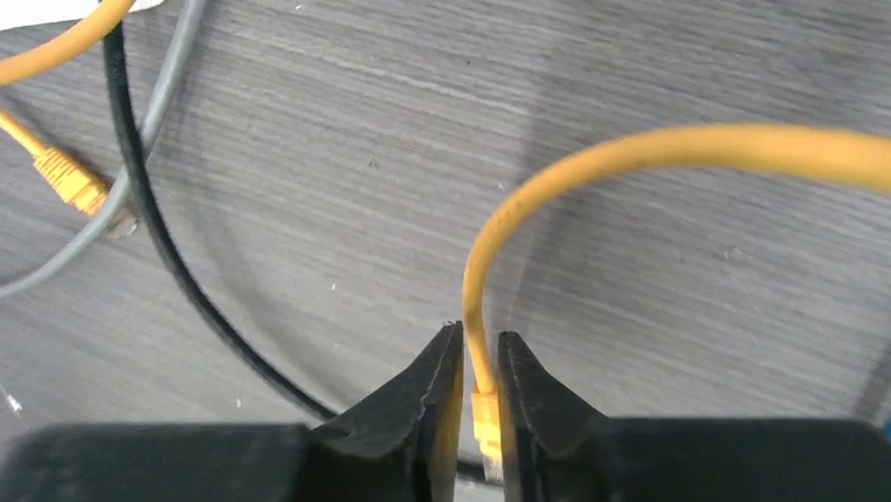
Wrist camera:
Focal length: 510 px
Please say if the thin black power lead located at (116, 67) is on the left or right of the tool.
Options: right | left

left

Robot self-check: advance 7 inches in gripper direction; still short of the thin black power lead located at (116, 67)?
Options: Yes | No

No

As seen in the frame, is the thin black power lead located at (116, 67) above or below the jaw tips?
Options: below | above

above

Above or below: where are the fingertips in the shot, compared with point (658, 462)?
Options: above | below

above

